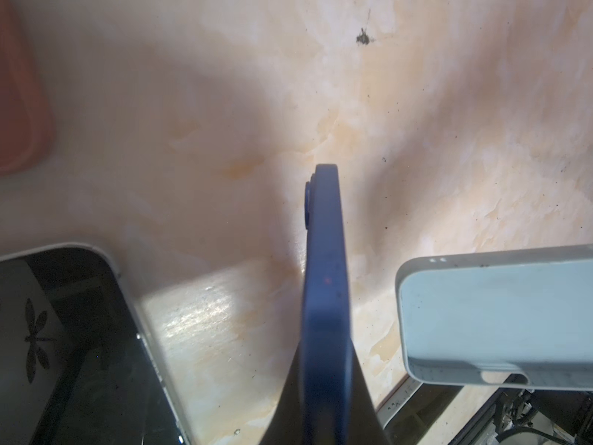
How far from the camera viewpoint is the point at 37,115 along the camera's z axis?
80mm

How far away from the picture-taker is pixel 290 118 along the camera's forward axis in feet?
0.367

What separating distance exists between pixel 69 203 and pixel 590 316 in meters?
0.218

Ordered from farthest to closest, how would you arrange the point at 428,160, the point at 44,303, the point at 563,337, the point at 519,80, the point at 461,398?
the point at 461,398 > the point at 519,80 > the point at 428,160 > the point at 563,337 > the point at 44,303

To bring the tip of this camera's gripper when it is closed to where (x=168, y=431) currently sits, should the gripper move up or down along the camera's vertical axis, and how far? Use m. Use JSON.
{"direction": "down", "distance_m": 0.039}

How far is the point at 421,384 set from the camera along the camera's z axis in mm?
213

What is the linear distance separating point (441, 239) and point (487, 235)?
0.074 m

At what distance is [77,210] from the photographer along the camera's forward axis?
0.091 metres

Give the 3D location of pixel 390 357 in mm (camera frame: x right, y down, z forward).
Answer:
(77, 102, 199)

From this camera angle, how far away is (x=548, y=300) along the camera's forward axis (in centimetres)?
10.6

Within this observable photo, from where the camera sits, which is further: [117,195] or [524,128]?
[524,128]

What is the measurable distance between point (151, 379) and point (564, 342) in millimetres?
195

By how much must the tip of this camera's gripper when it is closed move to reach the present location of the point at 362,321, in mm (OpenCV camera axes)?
(38, 17, 75)

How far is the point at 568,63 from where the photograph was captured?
0.210 metres

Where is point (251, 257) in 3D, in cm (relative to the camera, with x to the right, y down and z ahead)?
(-2.0, 1.5, 12.1)

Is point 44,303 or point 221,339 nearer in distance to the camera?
point 44,303

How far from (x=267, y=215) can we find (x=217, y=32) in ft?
0.229

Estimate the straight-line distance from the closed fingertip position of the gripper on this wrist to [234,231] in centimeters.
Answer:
6.0

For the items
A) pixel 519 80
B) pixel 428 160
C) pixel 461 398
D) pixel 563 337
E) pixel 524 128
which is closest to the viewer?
pixel 563 337

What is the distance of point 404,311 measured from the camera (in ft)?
0.418

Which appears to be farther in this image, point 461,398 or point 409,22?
point 461,398

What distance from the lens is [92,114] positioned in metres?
0.086

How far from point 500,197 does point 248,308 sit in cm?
23.9

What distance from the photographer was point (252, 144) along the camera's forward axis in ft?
0.355

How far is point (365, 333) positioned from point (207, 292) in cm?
11.6

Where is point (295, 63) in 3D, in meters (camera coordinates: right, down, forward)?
(0.000, -0.065, 0.106)

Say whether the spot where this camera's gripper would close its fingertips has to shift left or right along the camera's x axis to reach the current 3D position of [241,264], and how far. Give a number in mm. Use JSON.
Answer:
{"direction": "left", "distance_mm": 34}
